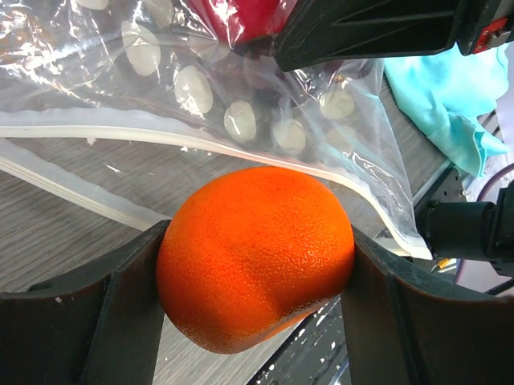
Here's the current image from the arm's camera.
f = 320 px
the depth move for the bag at pixel (129, 107) to reach the orange fruit at pixel (255, 253), relative to the camera, is closer
For the bag at pixel (129, 107) to be centred across the width of the image, it must move to the right.
In image terms, the vertical direction the orange fruit at pixel (255, 253) must move to reach the bag at pixel (129, 107) is up.
Since the bag at pixel (129, 107) won't move, the orange fruit at pixel (255, 253) must go to the left in the image to meet it.
